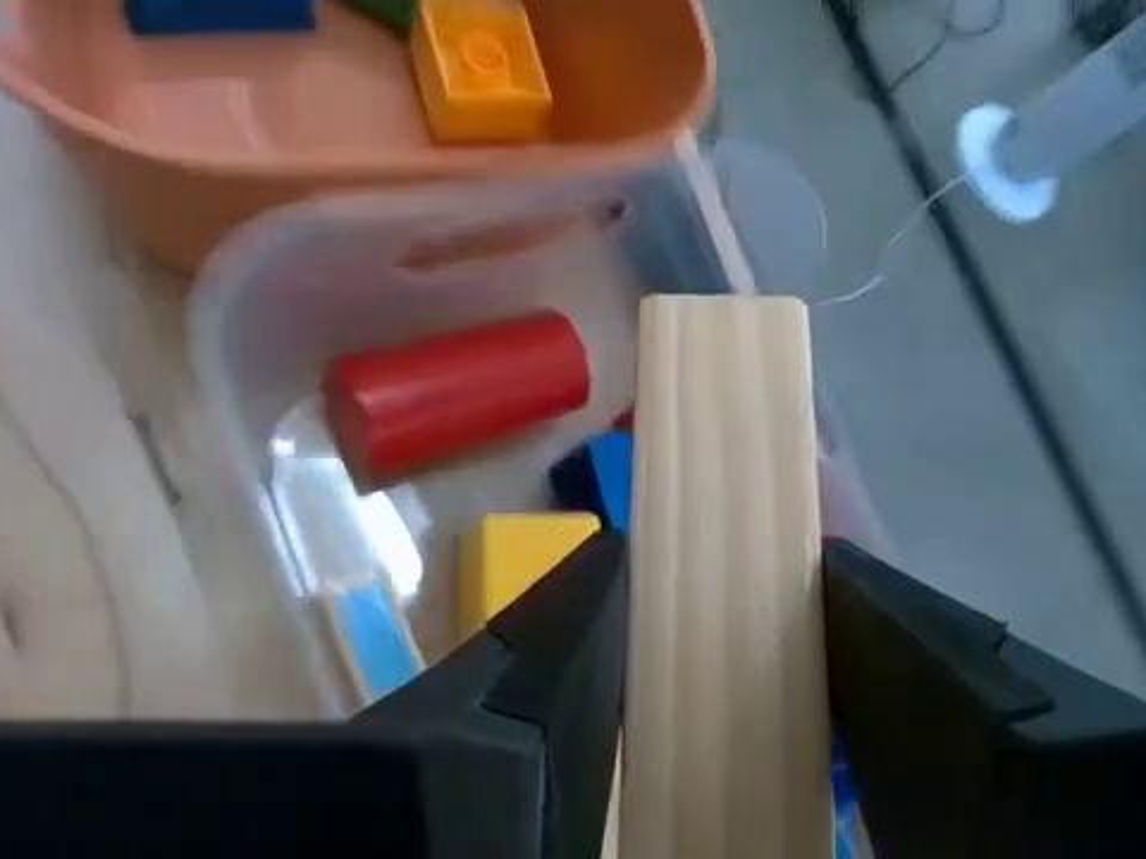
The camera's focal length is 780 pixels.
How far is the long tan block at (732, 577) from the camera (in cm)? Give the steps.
Physical size ≈ 2.3 cm
Opposite edges: (631, 577), (820, 577)
Size in the image = 820 - 631 = 189 px
Distance from the camera = focal length × physical size / size in the image = 780 × 2.3 / 189 = 9.5 cm
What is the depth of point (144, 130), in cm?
20.0
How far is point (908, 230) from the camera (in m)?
1.533
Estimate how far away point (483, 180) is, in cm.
15.1
